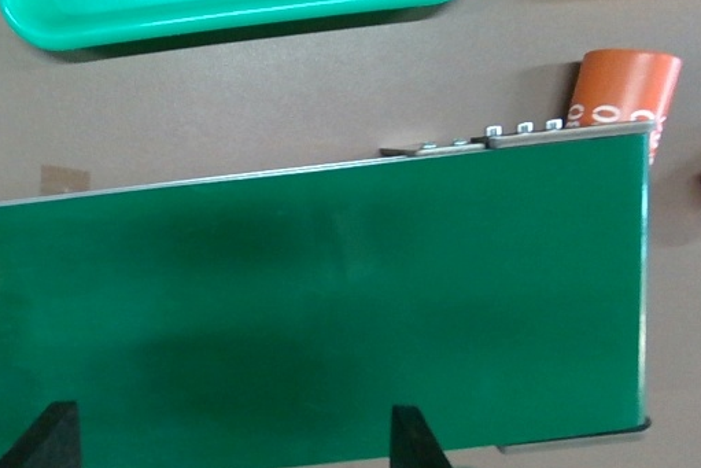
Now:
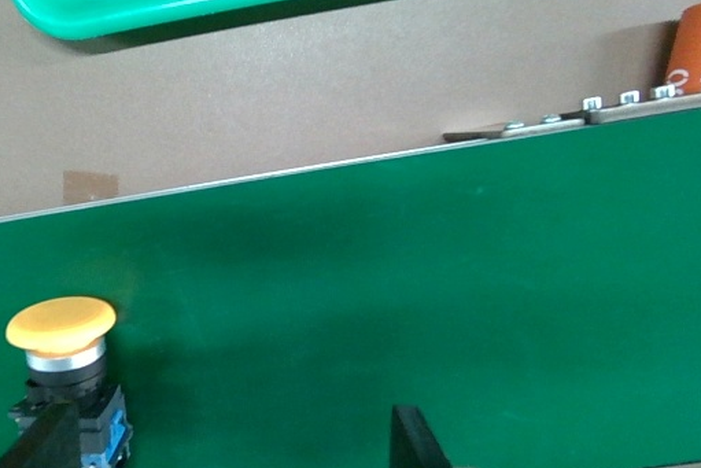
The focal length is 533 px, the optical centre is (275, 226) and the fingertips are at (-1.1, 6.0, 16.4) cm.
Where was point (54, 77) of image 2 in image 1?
[36, 81]
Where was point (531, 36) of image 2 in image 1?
[458, 68]
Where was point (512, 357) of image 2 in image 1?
[418, 345]
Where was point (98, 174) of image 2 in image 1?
[72, 170]
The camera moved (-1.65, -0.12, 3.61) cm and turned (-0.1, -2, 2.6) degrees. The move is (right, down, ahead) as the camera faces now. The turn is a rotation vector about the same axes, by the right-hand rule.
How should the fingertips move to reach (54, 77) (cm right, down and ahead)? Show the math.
In image 1: (36, 81)
Lens distortion: small
Without the rotation = (36, 81) rotated by (0.1, 2, -2.6) degrees = (52, 93)
Shift in y = 93 - 77 = 16 px
Pixels from centre = 93 - 226 = -133 px
Depth = (focal length · move down - pixels from centre · move ahead) / shift = (533 · (-0.12) - (-133) · 3.61) / 16 = (-63.96 - (-480.13)) / 16 = 416.17 / 16 = 26.0 cm
Right of the camera = (x - centre x) · depth / focal length = (54 - 275) · 26.0 / 533 = -10.8 cm
Down from the camera = (y - centre y) · depth / focal length = (77 - 226) · 26.0 / 533 = -7.3 cm
From the fingertips = (right, down, depth) - fingertips = (-10.8, -7.3, 26.0) - (-1.1, 6.0, 16.4) = (-9.7, -13.3, 9.6) cm
Between the fingers? no
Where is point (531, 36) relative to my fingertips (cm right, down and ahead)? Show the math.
In image 1: (458, 68)
Lens distortion: small
Without the rotation = (458, 68) rotated by (0.1, 2, -2.6) degrees = (472, 56)
Shift in x = 472 - 531 = -59 px
Pixels from centre = 472 - 275 = 197 px
Depth = (focal length · move right - pixels from centre · move ahead) / shift = (533 · (-1.65) - 197 · 3.61) / (-59) = (-879.45 - 711.17) / (-59) = -1590.62 / (-59) = 27.0 cm
Right of the camera ≈ 13.1 cm
Down from the camera ≈ -9.7 cm
From the fingertips = (right, down, depth) - fingertips = (13.1, -9.7, 27.0) - (-1.1, 6.0, 16.4) = (14.2, -15.7, 10.6) cm
Between the fingers? no
